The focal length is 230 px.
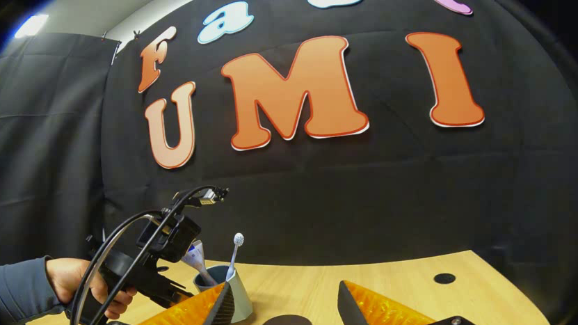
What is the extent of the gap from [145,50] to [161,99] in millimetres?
393

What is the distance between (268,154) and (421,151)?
1.265 feet

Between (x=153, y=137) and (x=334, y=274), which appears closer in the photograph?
(x=334, y=274)

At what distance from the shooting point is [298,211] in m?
0.57

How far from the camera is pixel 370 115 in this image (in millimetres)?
484

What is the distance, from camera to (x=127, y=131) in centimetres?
76.3

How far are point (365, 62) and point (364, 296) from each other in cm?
54.1

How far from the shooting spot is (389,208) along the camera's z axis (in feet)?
1.61

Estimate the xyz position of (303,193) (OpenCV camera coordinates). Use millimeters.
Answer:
(38, 91, 564)

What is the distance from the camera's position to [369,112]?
0.48m

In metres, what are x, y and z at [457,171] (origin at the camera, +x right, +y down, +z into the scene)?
(0.403, 0.009, 0.423)

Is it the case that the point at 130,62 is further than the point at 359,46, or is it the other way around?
the point at 130,62

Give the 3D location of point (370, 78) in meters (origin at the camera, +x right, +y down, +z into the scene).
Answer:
(0.192, -0.230, 0.474)

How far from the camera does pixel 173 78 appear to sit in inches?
27.74

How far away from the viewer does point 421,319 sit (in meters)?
0.07

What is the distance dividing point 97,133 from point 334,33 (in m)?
1.06

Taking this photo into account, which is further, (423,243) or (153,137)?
(153,137)

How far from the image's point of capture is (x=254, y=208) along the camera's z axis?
618 mm

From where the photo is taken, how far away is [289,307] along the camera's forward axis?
1.247ft

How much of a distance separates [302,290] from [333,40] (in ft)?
2.34

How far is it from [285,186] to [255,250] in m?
0.26
